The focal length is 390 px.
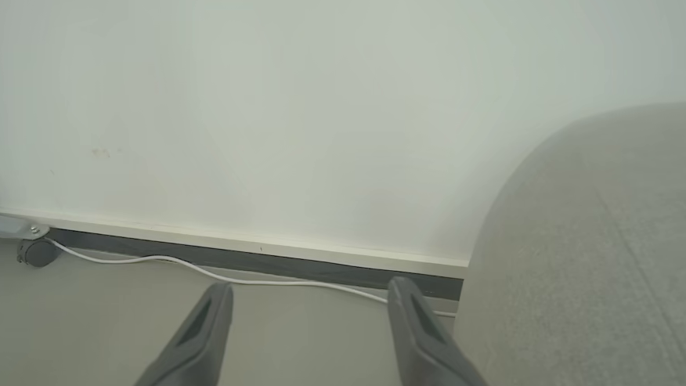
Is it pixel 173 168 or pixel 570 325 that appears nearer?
pixel 570 325

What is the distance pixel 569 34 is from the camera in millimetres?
417

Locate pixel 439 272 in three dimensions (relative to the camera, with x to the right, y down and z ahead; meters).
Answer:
(0.145, 0.121, 0.589)

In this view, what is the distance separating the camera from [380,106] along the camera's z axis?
0.489 m

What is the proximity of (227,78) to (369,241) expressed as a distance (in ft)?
0.997

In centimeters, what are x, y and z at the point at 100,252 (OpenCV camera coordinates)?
(-49.2, 11.6, 72.8)

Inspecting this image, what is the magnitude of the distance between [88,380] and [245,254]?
0.304 m

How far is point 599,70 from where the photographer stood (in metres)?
0.427

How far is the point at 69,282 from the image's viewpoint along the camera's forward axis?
65.2 cm

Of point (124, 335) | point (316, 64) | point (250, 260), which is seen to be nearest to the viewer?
point (316, 64)

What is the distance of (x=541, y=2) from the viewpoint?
0.409m

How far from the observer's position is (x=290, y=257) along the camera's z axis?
641mm

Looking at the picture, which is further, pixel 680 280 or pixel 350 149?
pixel 350 149

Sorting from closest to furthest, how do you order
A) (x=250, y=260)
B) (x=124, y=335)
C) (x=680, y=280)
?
1. (x=680, y=280)
2. (x=124, y=335)
3. (x=250, y=260)

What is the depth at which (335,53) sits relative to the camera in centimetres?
46.9

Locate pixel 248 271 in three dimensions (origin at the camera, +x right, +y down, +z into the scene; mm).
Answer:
(-170, 139, 668)

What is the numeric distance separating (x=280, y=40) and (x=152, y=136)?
0.256 meters

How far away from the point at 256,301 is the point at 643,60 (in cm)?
56.3

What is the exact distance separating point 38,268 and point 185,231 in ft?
1.102

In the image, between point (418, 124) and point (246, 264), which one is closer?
point (418, 124)

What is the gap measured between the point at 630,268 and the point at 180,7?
50.5 cm

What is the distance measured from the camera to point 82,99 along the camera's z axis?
56.7 cm

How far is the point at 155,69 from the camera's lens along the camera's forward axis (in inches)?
20.50
